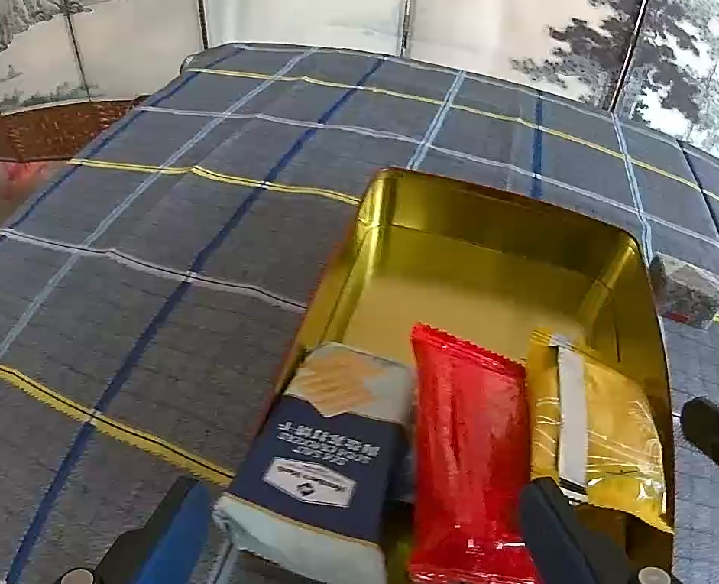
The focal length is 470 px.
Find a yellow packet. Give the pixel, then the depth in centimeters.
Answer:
(604, 426), 17.0 centimeters

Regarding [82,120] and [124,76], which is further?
[82,120]

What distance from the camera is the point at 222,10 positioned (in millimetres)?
982

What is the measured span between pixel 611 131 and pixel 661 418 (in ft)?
1.420

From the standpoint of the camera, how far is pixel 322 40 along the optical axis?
40.36 inches

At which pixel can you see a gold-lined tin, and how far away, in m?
[490,251], 0.314 m

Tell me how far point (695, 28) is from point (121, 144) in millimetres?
1077

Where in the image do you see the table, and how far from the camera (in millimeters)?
(137, 266), 298 millimeters

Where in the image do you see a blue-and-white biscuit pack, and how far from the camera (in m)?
[321,465], 0.156 m

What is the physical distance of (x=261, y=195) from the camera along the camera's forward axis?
35.2 centimetres

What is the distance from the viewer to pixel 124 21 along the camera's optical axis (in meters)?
1.036

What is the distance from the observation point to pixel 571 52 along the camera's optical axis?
86.3cm

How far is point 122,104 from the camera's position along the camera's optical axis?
1.261m

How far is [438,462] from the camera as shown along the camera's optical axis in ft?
0.503

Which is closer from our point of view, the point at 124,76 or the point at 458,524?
the point at 458,524

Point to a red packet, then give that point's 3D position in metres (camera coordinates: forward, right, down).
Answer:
(471, 465), at (0.152, 0.039, 0.060)

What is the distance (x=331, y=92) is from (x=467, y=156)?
0.604ft

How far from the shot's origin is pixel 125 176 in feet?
1.230

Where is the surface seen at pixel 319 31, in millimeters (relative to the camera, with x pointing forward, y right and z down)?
(1010, -95, -632)

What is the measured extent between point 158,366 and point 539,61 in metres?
1.010

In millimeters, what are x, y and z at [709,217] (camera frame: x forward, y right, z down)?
(391, 364, -92)

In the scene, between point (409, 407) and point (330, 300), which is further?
point (330, 300)
